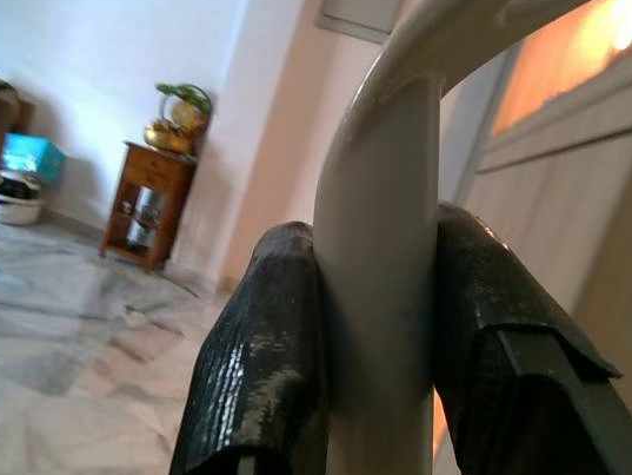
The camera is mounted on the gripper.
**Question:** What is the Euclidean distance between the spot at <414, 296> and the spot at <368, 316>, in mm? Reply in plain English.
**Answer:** Best guess: 8 millimetres.

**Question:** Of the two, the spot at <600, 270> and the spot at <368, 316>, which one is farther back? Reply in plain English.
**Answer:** I think the spot at <600, 270>.

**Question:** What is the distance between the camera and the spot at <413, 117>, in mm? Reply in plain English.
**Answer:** Close to 71 millimetres.

